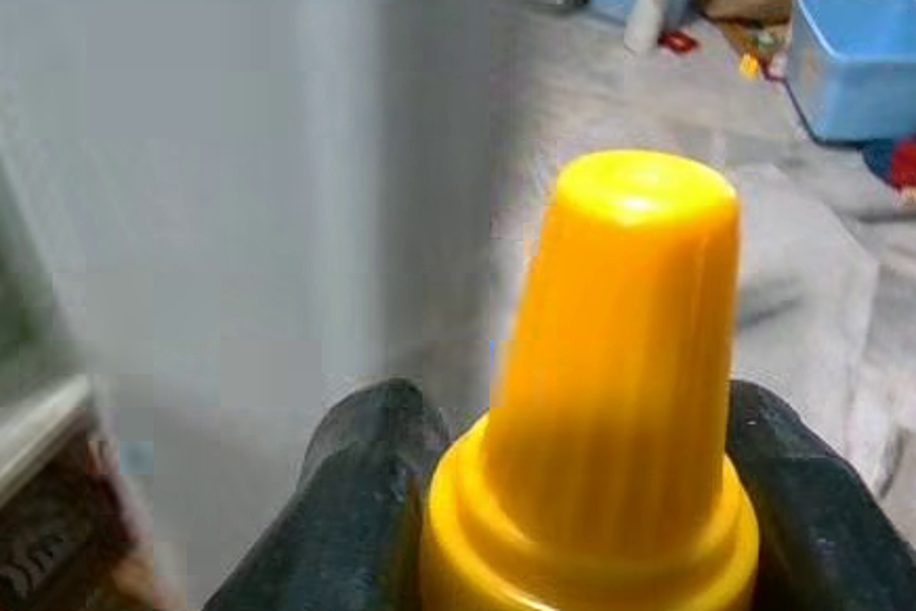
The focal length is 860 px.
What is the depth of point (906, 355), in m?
1.245
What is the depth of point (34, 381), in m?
0.754
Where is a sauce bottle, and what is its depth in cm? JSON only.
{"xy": [597, 416], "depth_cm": 6.0}
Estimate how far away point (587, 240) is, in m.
0.059
